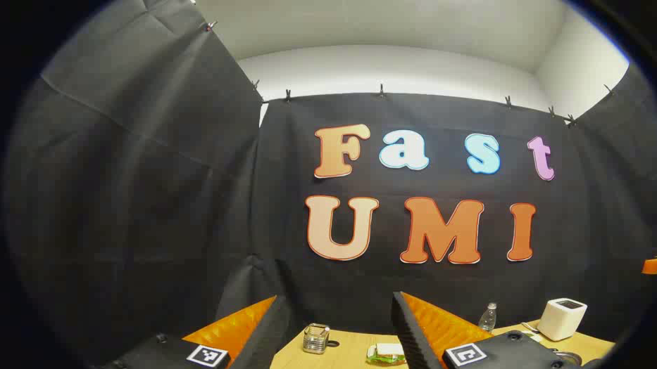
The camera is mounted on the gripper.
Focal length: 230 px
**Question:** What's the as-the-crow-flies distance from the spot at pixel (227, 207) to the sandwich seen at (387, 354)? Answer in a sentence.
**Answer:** That's roughly 95.7 centimeters.

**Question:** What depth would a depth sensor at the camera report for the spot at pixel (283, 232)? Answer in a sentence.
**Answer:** The camera is 107.1 centimeters from the spot at pixel (283, 232).

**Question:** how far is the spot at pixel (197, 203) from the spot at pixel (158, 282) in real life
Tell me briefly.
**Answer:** About 38.5 centimeters.

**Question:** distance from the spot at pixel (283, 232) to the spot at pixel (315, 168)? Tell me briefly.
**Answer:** roughly 39.5 centimeters

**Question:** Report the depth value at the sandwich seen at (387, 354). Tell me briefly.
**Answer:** Maybe 50.4 centimeters.

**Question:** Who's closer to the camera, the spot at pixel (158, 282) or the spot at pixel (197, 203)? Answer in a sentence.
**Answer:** That would be the spot at pixel (158, 282).

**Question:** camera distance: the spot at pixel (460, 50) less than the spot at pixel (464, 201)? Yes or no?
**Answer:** No

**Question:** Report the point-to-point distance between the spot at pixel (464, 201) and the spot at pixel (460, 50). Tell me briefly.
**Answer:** About 217.2 centimeters, straight-line.

